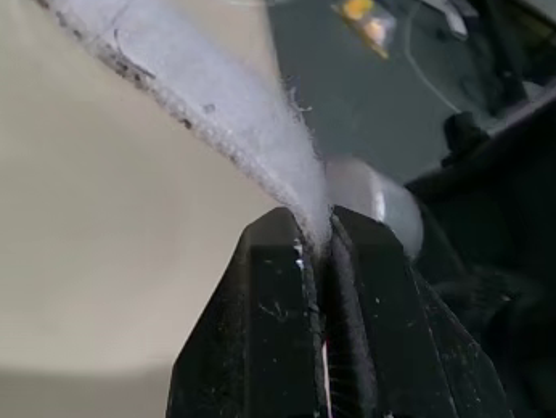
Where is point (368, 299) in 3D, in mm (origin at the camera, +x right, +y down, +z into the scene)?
(10, 10, 73)

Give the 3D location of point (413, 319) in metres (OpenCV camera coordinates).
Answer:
(0.015, 0.012, 0.071)

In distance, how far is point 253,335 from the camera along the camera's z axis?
68 mm

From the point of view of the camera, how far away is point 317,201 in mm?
88

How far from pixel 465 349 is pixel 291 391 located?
2.1 centimetres

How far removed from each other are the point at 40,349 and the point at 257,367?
0.262ft

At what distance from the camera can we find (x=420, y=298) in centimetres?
7.4

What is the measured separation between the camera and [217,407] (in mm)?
63

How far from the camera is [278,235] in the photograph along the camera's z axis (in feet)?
0.27

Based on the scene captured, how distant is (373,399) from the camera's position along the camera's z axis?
0.06 meters

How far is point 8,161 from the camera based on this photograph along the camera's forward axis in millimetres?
143

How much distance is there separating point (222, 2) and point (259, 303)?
0.511 ft

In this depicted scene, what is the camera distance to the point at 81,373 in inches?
5.12

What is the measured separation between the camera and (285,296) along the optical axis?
72 mm

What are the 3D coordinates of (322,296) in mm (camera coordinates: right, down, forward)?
(6, 11, 82)
